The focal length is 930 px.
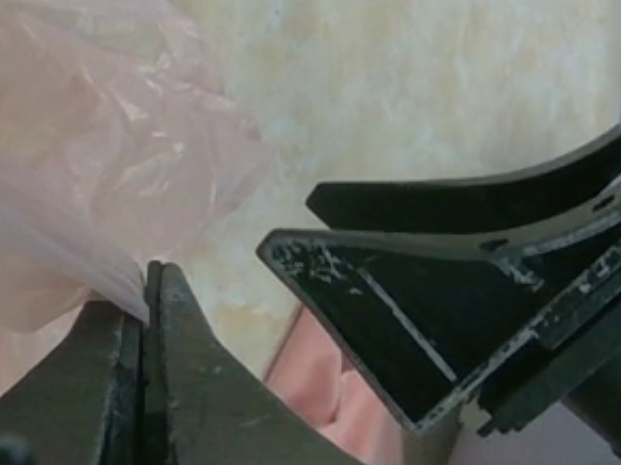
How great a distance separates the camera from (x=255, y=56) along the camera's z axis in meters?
0.45

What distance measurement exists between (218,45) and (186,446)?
36.8cm

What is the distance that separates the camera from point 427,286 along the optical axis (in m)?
0.31

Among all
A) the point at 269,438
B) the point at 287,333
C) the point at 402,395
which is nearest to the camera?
the point at 269,438

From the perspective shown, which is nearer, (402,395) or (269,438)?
(269,438)

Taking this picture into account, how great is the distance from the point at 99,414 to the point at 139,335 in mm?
27

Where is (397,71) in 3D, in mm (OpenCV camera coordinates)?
(50, -96, 561)

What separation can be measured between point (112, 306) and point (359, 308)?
0.656ft

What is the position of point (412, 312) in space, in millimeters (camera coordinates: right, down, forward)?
(31, 25, 310)

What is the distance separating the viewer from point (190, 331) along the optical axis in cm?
11.4

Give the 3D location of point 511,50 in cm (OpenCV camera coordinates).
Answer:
(13.9, -13.1, 68.4)

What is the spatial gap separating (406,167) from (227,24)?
183mm

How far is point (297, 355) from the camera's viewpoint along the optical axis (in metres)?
0.50

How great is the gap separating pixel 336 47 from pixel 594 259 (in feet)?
0.85

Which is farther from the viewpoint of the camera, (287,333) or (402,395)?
(287,333)

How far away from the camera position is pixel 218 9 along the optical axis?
0.43 metres

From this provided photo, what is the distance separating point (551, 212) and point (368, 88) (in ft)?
0.66

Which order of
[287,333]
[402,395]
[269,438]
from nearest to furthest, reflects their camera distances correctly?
1. [269,438]
2. [402,395]
3. [287,333]

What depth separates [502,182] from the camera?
0.36 meters

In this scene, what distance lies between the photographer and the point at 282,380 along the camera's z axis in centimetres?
49.1

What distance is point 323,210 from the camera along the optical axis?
38.5 cm

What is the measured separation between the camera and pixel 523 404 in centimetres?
30.7
